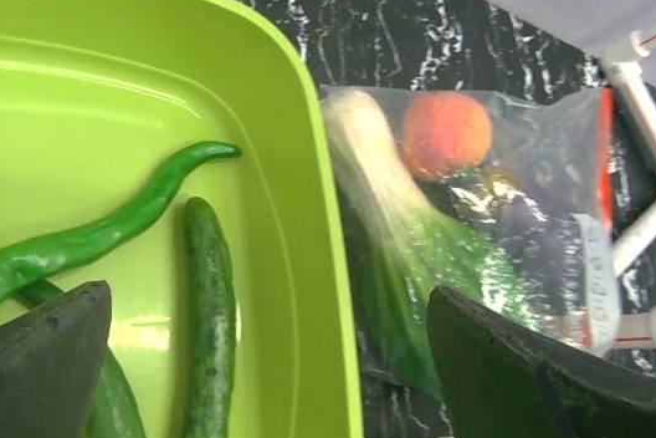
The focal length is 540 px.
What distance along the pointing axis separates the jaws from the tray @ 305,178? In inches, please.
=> 5.8
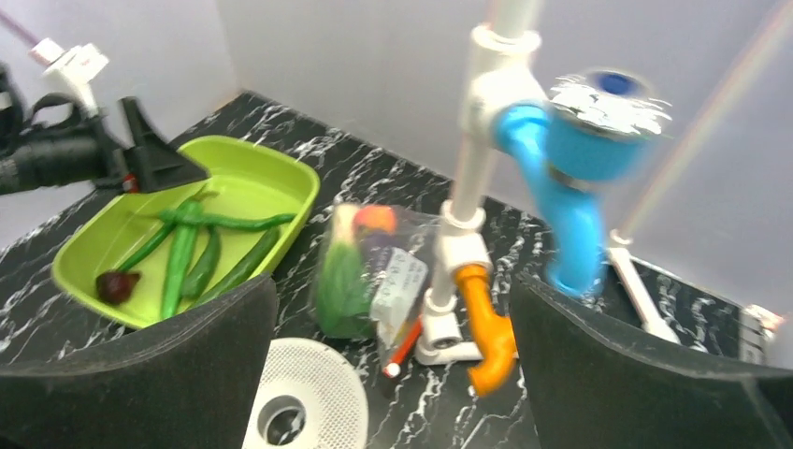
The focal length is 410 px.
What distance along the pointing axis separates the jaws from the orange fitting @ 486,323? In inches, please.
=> 2.2
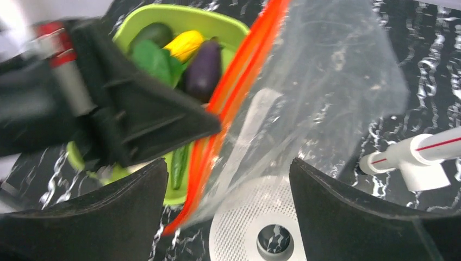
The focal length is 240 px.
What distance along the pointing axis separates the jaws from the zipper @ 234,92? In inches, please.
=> 2.7
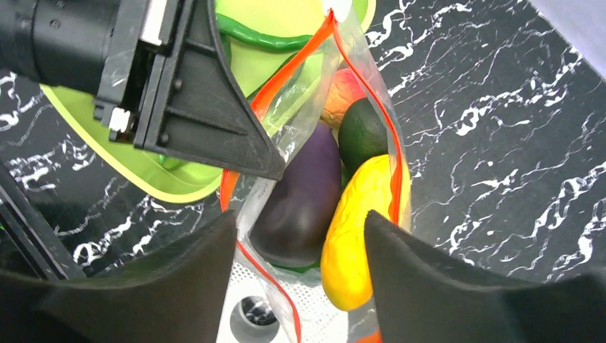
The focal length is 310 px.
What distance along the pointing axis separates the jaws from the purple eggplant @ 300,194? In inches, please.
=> 1.7
